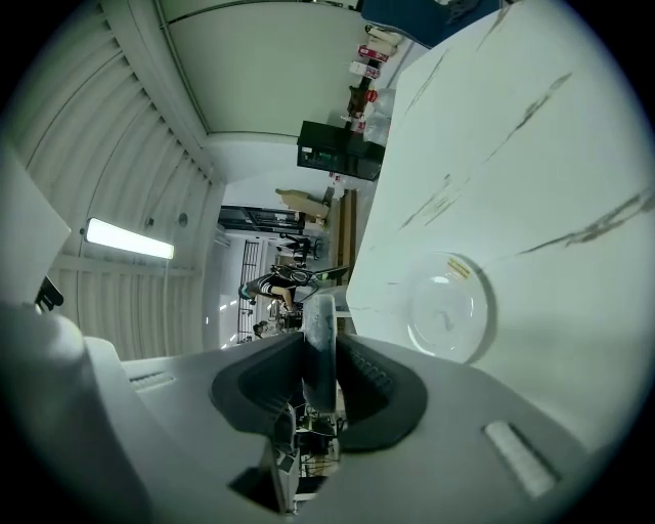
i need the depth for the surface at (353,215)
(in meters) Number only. 2.673
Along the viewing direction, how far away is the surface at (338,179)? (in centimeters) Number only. 204.6
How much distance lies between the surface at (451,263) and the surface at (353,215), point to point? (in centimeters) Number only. 265.5
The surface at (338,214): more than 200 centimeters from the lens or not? Yes
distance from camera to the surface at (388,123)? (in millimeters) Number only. 1145
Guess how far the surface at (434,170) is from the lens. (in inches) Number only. 7.8
